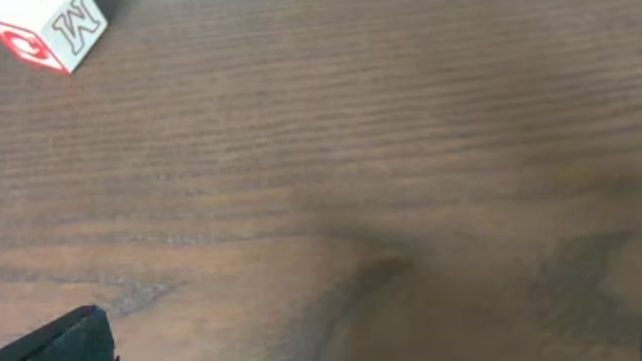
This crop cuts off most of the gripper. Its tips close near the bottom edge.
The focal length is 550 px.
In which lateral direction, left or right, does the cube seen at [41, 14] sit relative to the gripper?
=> left
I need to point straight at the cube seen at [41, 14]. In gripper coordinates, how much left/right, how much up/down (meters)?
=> left 0.133 meters, then up 0.030 meters
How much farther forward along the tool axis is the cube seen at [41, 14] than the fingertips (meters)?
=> 0.147 meters
